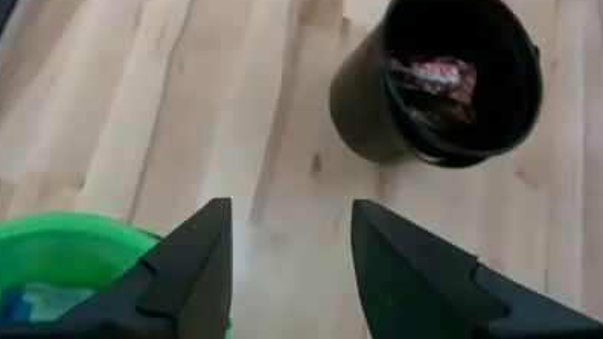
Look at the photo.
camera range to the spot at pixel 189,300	2.5 inches
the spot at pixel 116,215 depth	14.3 inches
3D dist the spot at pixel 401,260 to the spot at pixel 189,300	1.4 inches
